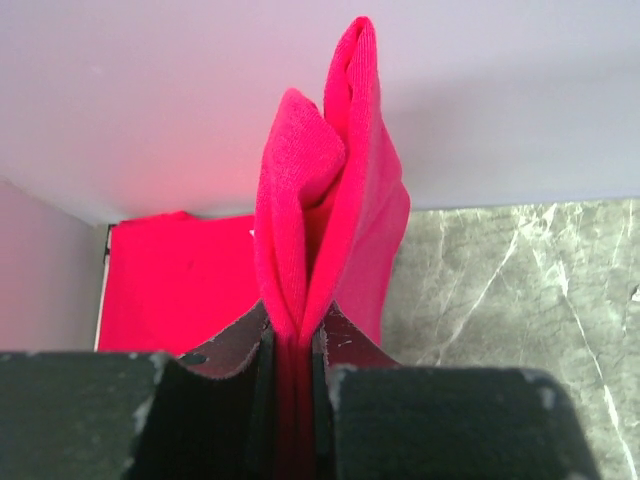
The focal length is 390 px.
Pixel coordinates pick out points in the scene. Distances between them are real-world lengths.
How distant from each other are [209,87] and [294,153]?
0.153 metres

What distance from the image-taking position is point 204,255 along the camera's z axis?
1.302 ft

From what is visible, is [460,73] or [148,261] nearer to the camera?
[460,73]

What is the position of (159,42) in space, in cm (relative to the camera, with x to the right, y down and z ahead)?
(-7.9, -10.0, 19.3)

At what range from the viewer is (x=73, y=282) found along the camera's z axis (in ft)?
1.402

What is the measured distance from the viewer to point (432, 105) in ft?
0.792

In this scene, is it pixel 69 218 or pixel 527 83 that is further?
pixel 69 218

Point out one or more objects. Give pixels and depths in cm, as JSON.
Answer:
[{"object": "bright red t-shirt", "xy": [335, 221], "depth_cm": 10.3}, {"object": "folded red t-shirt", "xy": [175, 285], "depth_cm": 39.3}]

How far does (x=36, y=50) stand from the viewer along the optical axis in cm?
19.9

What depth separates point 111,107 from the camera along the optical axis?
24.6 cm

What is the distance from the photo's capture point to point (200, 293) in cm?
38.6

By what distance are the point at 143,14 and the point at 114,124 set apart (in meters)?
0.108

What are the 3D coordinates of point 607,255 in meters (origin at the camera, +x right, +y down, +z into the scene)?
(0.264, 0.012, 0.354)

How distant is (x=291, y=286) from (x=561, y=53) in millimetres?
198

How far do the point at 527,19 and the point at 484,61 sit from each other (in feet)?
0.093

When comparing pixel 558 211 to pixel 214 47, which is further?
pixel 558 211

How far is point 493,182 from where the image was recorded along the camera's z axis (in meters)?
0.343

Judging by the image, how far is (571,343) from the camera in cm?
34.0
